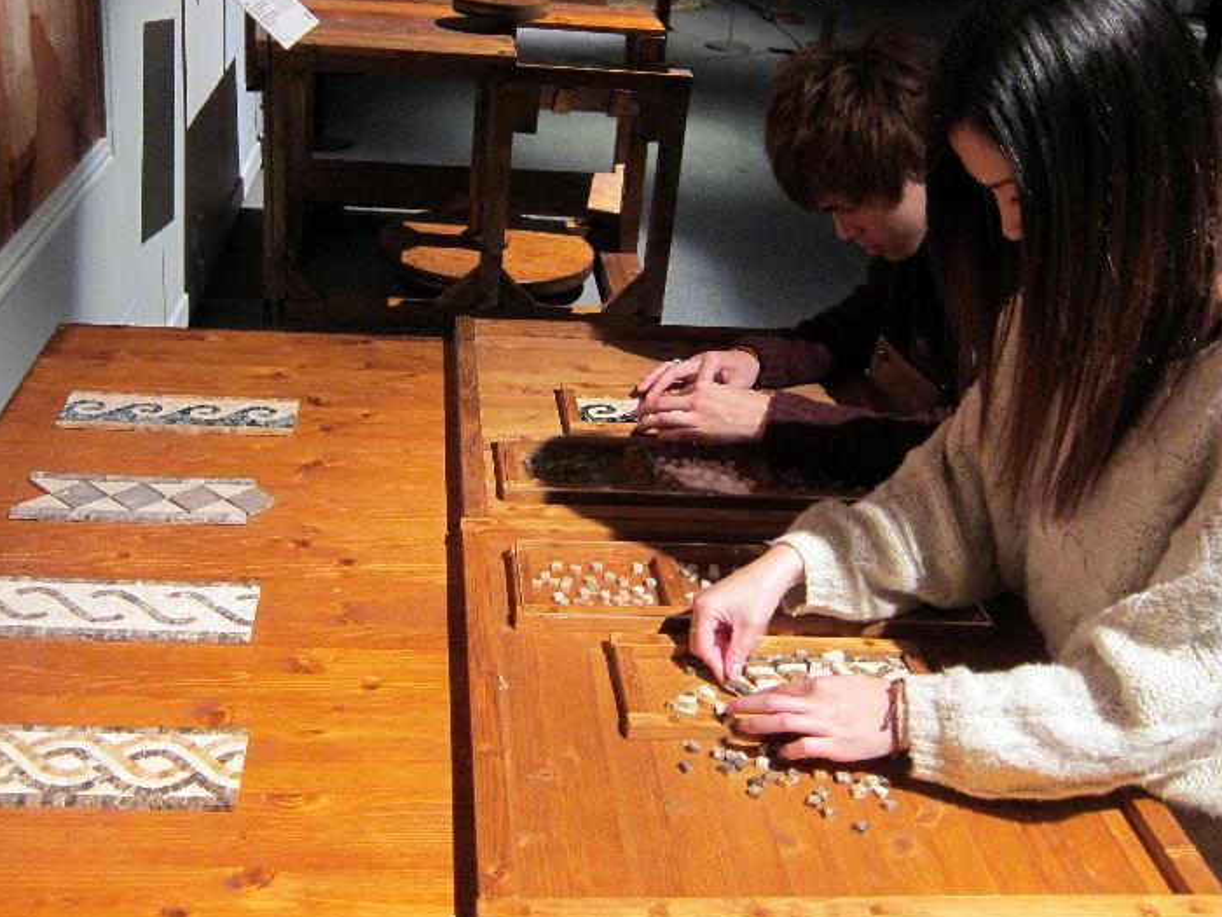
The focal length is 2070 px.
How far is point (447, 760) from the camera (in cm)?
188.5
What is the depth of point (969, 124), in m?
1.73
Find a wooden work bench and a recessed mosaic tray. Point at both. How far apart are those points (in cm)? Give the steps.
Wooden work bench: pixel (491, 154), depth ≈ 377.9 cm
Recessed mosaic tray: pixel (61, 767), depth ≈ 184.5 cm
Offset across the image ≈ 83.6 cm
Depth offset = 377.9 − 184.5 = 193.4 cm
Total distance = √(offset across the image² + depth offset²) = √(83.6² + 193.4²) = 210.7 cm
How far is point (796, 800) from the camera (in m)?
1.84
